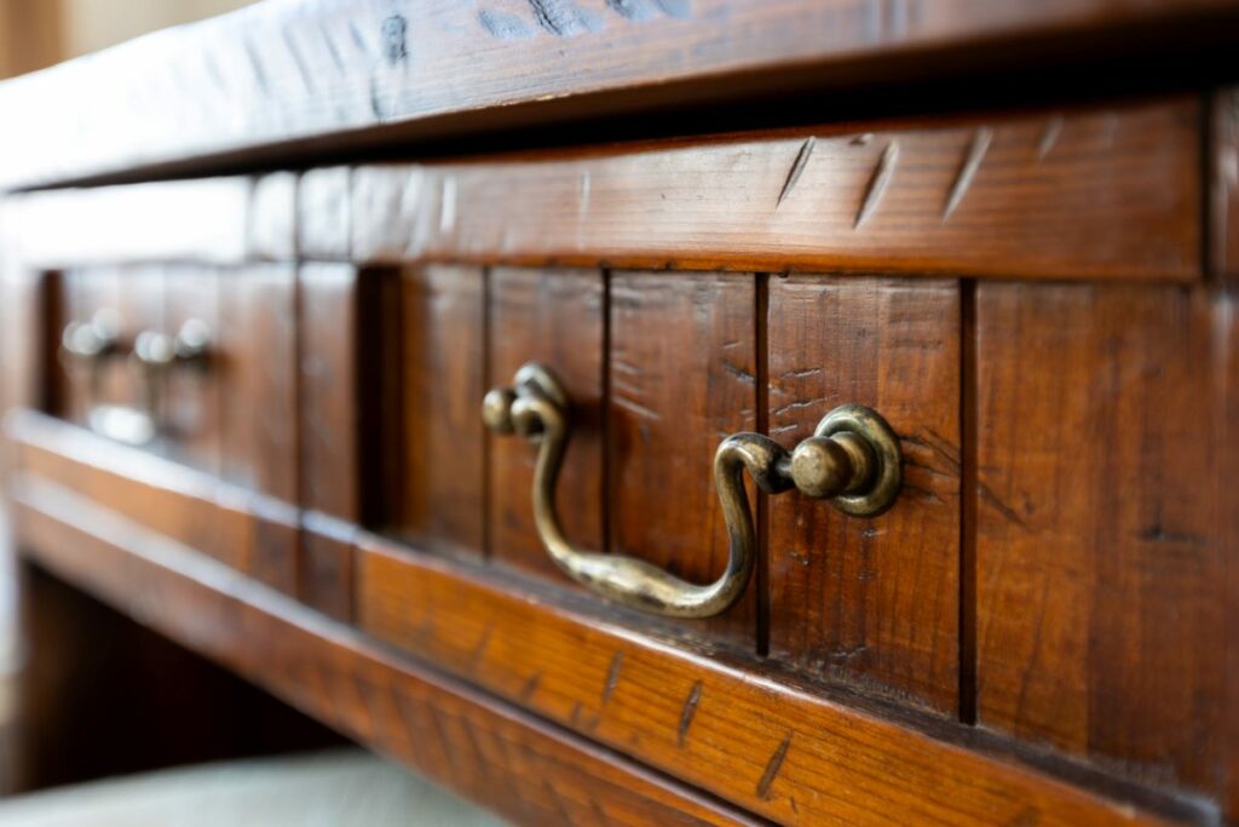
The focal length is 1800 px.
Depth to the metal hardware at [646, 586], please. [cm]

42.2

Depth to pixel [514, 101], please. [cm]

41.8

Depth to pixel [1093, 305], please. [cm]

34.5

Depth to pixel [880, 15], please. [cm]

33.9

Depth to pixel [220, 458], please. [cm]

62.0

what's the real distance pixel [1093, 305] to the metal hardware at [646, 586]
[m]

0.130

